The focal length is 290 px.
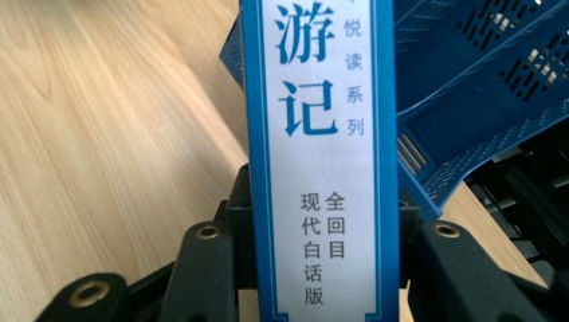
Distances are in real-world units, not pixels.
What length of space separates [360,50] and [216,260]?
2.16 inches

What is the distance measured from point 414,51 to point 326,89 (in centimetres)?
41.9

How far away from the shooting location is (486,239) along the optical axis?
1.391ft

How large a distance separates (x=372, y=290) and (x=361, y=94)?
0.146 feet

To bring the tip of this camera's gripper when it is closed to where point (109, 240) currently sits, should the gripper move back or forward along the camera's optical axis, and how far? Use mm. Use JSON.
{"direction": "forward", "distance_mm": 67}

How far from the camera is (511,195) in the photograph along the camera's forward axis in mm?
1314

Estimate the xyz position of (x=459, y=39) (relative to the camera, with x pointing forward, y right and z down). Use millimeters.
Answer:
(378, 229, -158)

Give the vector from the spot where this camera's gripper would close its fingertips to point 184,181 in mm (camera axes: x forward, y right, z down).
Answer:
(113, -86, 10)

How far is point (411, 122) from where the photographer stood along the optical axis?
449 millimetres

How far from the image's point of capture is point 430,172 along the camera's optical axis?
16.37 inches

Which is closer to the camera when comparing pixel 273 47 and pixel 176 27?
pixel 273 47

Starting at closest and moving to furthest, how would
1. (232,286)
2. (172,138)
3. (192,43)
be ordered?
1. (232,286)
2. (172,138)
3. (192,43)

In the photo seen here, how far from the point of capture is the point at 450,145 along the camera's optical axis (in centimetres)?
42.2

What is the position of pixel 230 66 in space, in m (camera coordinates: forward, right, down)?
(0.314, -0.058, -0.102)

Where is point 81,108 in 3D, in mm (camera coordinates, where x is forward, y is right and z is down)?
(213, -149, -39)

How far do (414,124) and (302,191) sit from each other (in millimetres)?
433

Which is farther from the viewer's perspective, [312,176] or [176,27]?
[176,27]

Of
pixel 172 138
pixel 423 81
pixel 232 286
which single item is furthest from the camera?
pixel 423 81

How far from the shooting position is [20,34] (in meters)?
0.218

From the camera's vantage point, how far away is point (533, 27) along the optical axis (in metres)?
0.308

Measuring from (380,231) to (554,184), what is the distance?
1704 millimetres

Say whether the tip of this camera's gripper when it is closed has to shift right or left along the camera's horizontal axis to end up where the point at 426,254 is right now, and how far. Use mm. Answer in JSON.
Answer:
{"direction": "right", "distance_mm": 24}

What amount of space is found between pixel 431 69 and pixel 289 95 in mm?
418

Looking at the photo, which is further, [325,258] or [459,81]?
[459,81]

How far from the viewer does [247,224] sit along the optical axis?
7.5 cm

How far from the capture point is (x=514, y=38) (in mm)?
308

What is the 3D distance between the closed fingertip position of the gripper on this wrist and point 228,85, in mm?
222
